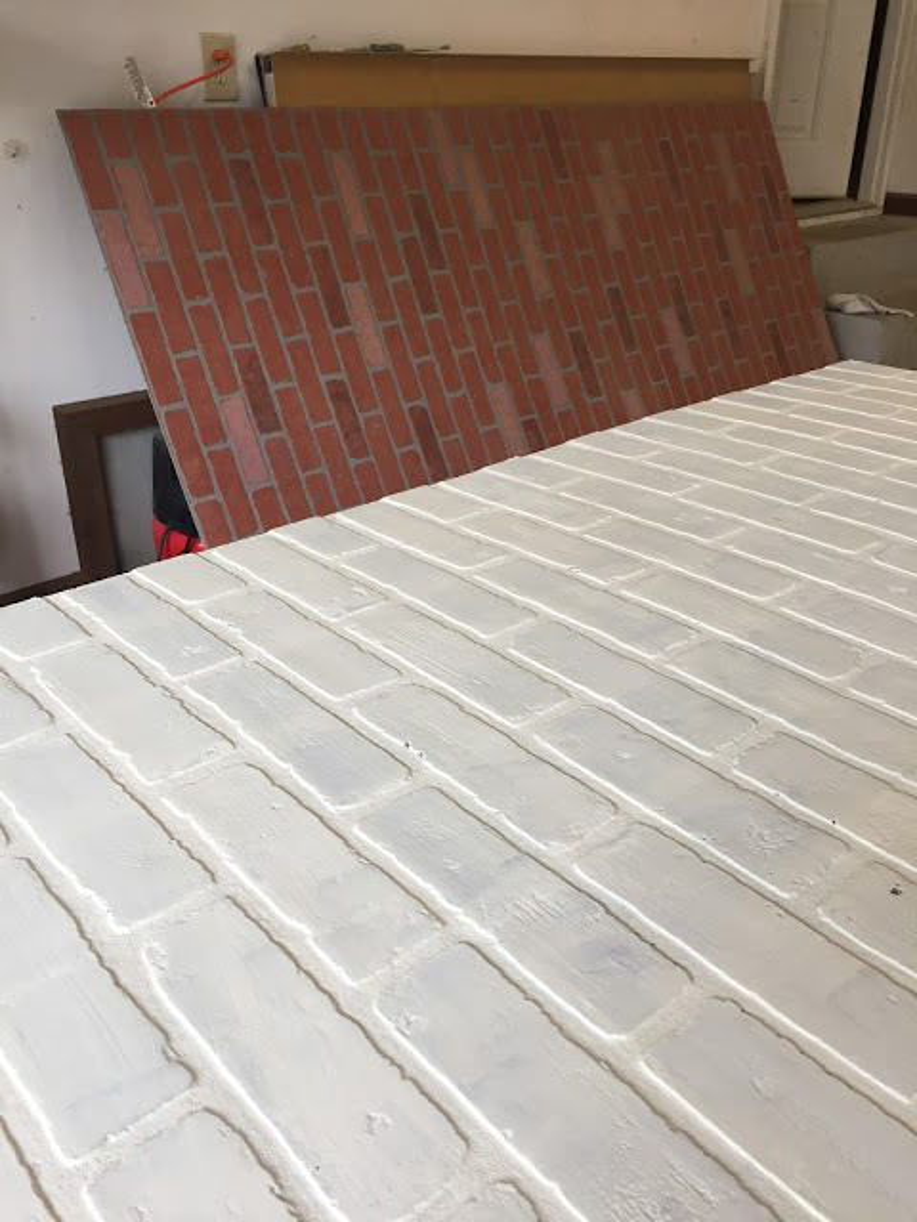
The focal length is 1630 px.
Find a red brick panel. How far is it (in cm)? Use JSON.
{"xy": [434, 287], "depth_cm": 458.9}
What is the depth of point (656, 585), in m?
3.075
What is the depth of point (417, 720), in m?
2.730
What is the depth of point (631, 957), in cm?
239.4
